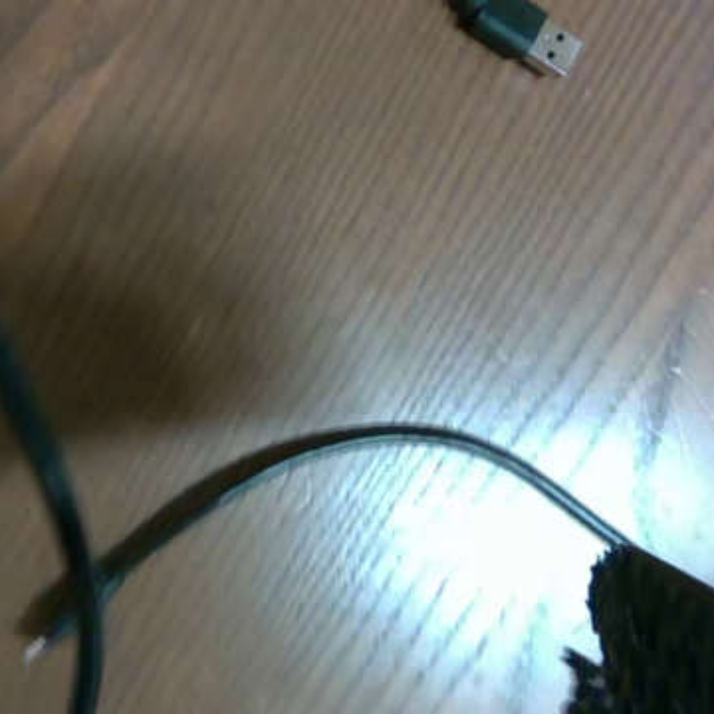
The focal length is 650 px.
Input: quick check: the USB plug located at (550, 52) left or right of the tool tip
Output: Hmm, right.
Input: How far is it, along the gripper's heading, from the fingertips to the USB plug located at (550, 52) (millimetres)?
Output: 135 millimetres along the approach axis.
